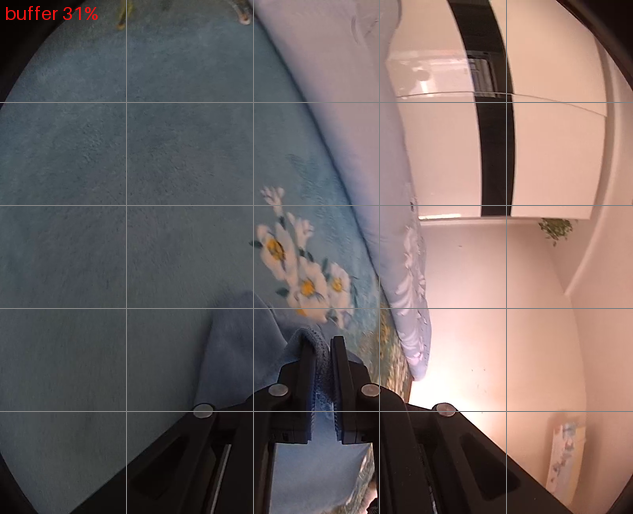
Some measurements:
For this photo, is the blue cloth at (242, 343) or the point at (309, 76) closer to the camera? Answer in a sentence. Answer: Between the blue cloth at (242, 343) and the point at (309, 76), the one more in the foreground is the blue cloth at (242, 343).
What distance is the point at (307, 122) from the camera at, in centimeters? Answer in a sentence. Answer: The estimated depth of the point at (307, 122) from the camera is 25.5cm.
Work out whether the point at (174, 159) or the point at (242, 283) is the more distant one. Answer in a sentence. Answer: Depth comparison of the point at (174, 159) and the point at (242, 283): the farther is the point at (242, 283).
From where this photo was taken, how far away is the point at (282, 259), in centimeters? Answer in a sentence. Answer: The point at (282, 259) lies at roughly 21.8cm from the camera.
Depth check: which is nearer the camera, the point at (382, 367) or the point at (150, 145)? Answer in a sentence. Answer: Of the point at (382, 367) and the point at (150, 145), nearest the camera position is the point at (150, 145).
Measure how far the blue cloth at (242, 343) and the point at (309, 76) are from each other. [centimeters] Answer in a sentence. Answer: A string stretched from the blue cloth at (242, 343) to the point at (309, 76) would measure 29.8cm.
